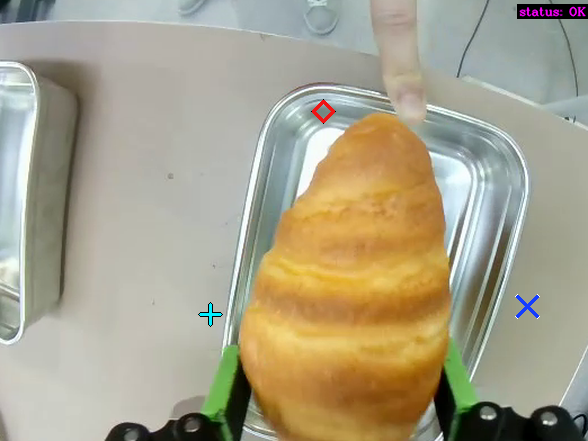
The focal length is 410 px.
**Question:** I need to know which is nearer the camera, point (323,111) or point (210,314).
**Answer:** Point (323,111).

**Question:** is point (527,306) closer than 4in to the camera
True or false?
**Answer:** False.

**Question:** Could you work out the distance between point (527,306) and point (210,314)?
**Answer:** Around 8.0in.

